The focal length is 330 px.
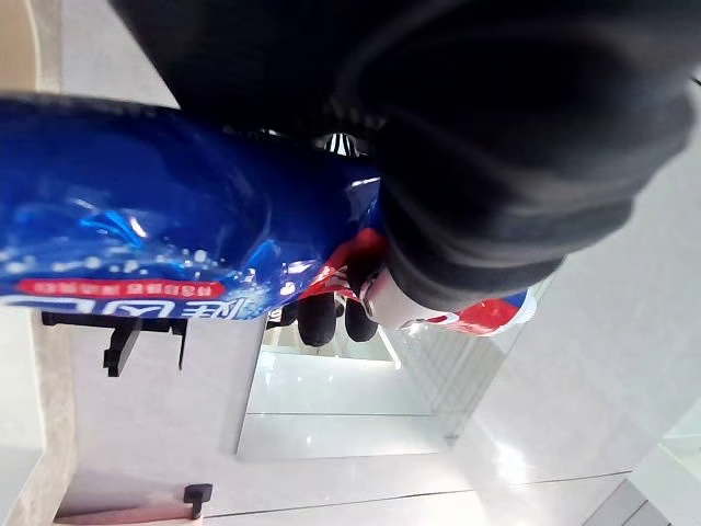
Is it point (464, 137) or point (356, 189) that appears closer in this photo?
point (464, 137)

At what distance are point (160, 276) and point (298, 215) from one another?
3.5 cm

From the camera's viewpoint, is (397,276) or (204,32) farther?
(397,276)

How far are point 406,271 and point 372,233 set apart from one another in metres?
0.021

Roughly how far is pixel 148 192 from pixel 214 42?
32 mm

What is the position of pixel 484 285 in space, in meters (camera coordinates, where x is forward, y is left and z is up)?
(0.073, -0.027, -0.002)

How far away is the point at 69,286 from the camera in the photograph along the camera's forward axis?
0.208 ft

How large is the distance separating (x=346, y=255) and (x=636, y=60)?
0.073 m

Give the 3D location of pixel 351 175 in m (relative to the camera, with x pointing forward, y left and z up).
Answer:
(0.090, 0.002, 0.027)

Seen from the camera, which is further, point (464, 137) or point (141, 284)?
point (141, 284)

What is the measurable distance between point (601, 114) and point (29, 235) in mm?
90

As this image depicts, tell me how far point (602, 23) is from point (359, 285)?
0.078 meters

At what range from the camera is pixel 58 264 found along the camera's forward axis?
2.37 inches

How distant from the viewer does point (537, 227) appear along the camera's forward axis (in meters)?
0.057

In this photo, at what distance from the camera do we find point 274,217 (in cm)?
8.3

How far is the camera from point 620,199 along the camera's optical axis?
0.053 meters

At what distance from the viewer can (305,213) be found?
8.7cm

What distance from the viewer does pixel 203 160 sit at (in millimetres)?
71

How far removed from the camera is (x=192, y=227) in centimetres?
7.0

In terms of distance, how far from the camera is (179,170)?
0.225 feet

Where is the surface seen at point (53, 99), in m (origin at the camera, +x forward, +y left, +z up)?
(0.064, 0.061, 0.035)
